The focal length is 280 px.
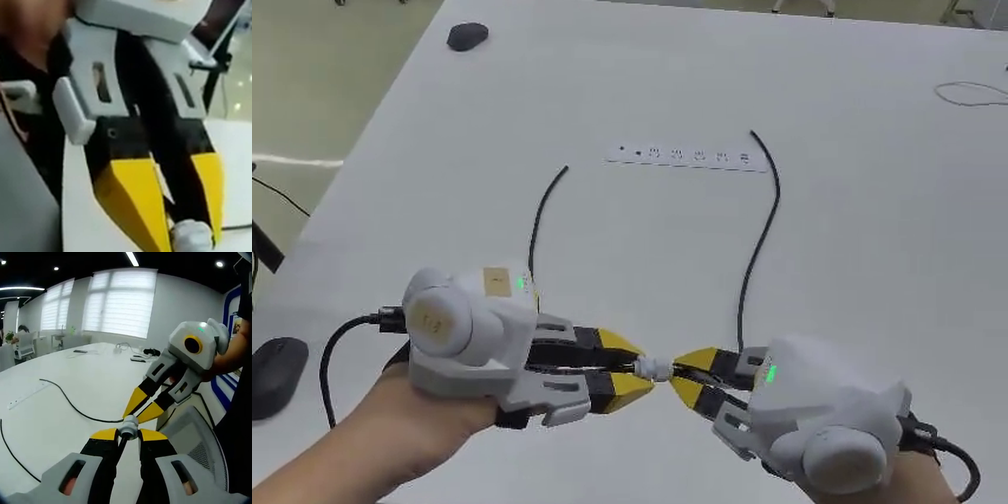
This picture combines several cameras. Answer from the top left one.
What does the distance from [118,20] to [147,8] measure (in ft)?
0.055

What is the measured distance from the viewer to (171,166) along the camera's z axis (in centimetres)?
14.1

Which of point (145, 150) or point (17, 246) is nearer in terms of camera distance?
point (145, 150)

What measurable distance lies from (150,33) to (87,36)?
0.128 feet

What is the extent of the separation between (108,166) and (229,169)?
46.5 centimetres

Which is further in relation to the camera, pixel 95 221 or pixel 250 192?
pixel 250 192

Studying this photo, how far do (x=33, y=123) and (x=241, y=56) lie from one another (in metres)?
4.702

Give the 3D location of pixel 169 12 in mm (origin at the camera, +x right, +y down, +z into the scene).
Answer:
(21, -65, 149)

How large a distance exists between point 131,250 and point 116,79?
0.276 metres

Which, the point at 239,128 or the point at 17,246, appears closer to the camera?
the point at 17,246

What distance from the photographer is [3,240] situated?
263 mm

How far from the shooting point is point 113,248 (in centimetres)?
34.2

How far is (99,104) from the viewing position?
0.126m

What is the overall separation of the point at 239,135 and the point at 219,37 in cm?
25.1

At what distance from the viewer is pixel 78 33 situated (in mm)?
143

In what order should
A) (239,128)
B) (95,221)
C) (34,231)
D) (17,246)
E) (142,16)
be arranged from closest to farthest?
(142,16)
(17,246)
(34,231)
(95,221)
(239,128)

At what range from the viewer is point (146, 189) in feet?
0.379

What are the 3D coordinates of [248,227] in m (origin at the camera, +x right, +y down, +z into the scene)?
(0.191, 0.163, 0.390)

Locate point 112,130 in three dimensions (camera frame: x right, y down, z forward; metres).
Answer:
(-0.006, 0.002, 0.121)

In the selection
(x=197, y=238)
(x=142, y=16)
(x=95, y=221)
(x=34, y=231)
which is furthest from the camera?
(x=95, y=221)

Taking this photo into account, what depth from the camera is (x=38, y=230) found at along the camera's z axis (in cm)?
33.4

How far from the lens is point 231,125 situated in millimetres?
695

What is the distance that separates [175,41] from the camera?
169 millimetres
